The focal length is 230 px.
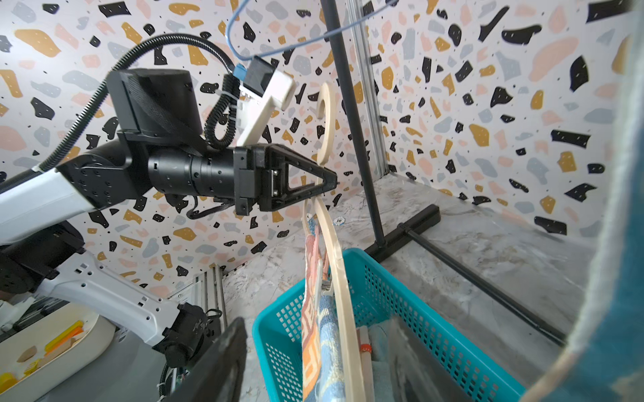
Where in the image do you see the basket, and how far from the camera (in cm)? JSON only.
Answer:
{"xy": [401, 295], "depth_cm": 38.9}

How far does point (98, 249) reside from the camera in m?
0.628

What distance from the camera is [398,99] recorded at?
0.727 m

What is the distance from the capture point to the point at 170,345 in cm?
41.6

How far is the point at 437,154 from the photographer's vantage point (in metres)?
0.691

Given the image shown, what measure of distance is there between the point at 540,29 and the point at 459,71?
0.500 feet

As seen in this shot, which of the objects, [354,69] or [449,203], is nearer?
[449,203]

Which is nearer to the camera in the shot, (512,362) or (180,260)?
(512,362)

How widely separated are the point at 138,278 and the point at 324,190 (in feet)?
2.463

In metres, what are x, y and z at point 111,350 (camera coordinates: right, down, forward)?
(-0.574, 0.393, 0.627)

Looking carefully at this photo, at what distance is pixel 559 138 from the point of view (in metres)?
0.432

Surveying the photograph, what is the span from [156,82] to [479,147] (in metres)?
0.667

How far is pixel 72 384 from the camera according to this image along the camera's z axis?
581 mm

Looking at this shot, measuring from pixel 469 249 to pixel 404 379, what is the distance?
21.93 inches

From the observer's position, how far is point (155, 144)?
236 mm

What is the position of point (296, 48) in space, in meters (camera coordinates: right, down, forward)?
(-0.063, -0.424, 0.679)

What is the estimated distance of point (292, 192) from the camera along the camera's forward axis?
26.0cm

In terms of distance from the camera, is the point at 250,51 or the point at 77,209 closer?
the point at 77,209
